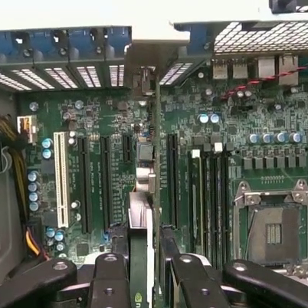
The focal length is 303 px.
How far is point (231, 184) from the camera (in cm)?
28.4
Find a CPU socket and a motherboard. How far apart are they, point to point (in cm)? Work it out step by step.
CPU socket: at (277, 224), depth ≈ 28.5 cm
Motherboard: at (239, 122), depth ≈ 28.2 cm
Difference in the image plane ≈ 10.5 cm
Depth difference = 28.5 − 28.2 = 0.3 cm
Straight-line distance = √(difference in the image plane² + depth difference²) = √(10.5² + 0.3²) = 10.5 cm
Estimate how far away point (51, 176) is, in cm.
28.0
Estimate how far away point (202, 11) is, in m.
0.130
